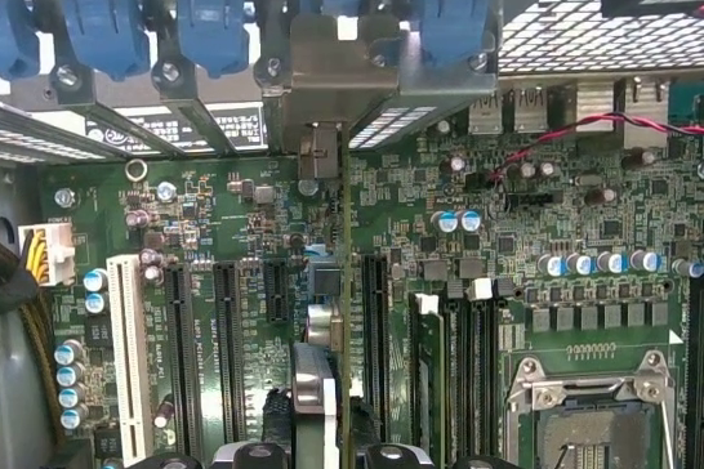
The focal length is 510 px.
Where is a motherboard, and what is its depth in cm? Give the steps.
Position in the image: (518, 321)
Edges: (76, 283), (689, 333)
Size in pixels = sqrt((689 - 76)^2 + (333 - 283)^2) = 615 px
Real size ≈ 26.6 cm
Depth = focal length * real size / size in pixels = 510 * 26.6 / 615 = 22.1 cm
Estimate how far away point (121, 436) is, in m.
0.21
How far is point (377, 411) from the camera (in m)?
0.22
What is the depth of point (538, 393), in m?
0.22
